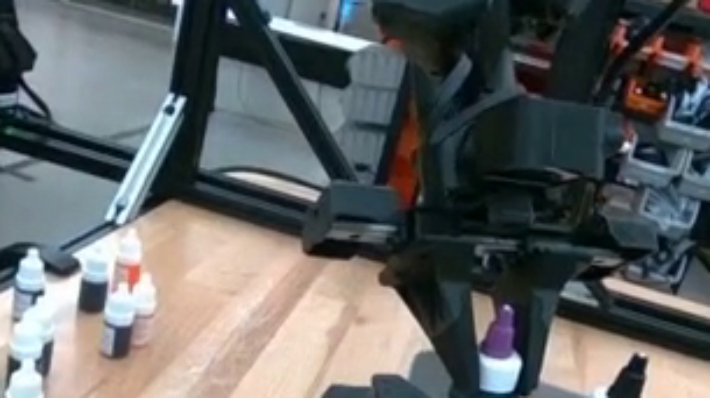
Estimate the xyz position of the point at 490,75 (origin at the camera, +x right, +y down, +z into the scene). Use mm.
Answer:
(65, -59, 384)

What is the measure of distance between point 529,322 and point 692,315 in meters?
0.49

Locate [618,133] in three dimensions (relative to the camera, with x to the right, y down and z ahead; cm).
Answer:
(11.9, -2.8, 35.9)

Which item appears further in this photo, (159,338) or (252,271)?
(252,271)

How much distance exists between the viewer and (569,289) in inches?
29.80

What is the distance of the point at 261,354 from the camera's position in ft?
1.70

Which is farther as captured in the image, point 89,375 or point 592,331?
point 592,331

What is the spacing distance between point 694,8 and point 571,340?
1754 mm

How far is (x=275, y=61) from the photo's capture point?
73.8 centimetres

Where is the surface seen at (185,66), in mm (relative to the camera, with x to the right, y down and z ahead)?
(-168, -129, 752)

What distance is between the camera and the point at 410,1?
0.35 metres

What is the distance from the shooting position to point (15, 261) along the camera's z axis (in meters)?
0.56

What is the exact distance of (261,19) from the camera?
0.74m

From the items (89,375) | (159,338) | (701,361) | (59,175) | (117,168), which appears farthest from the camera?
(59,175)

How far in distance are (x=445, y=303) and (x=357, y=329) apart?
240 millimetres

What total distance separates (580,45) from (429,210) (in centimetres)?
14.1

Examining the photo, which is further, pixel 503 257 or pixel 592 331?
pixel 592 331

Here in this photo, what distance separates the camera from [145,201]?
2.478 feet

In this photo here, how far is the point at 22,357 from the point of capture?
0.39 m

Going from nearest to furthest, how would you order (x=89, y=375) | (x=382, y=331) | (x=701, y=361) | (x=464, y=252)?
1. (x=464, y=252)
2. (x=89, y=375)
3. (x=382, y=331)
4. (x=701, y=361)

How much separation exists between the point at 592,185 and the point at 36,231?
98.84 inches

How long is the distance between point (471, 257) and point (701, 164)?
2.04 meters

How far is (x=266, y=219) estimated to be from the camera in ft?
2.55
